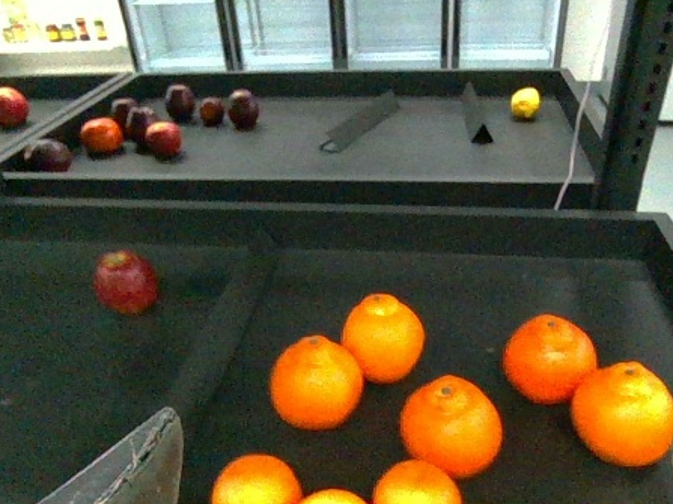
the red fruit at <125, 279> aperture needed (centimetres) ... 8.0
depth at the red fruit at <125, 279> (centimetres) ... 78.6
